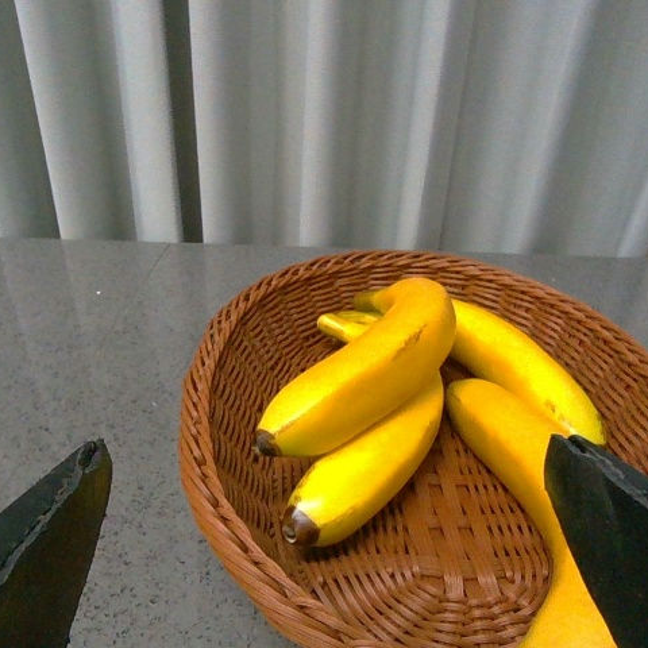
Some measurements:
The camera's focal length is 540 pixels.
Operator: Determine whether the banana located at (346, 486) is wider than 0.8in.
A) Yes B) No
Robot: A) Yes
